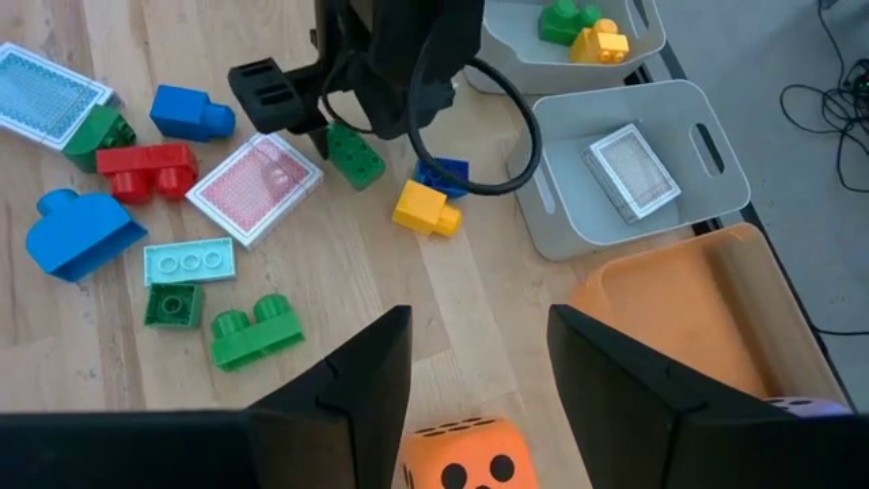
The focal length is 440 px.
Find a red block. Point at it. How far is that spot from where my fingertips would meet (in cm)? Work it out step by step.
Where the fingertips would meet: at (479, 322), depth ≈ 10.9 cm
Red block: at (140, 167), depth ≈ 33.7 cm
Forward = object depth - fingertip depth = 33.7 - 10.9 = 22.8 cm
Right of the fingertips ≈ -24.0 cm
Down from the fingertips ≈ -8.0 cm
Straight-line distance = √(forward² + right² + down²) = √(22.8² + (-24.0)² + (-8.0)²) = 34.1 cm
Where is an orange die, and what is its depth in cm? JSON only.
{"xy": [469, 454], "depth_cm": 28.0}
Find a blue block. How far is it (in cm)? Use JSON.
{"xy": [86, 230], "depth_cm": 31.4}
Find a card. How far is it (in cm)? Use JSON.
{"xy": [49, 97], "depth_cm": 35.1}
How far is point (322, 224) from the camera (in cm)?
38.6
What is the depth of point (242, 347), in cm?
31.5
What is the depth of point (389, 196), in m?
0.408
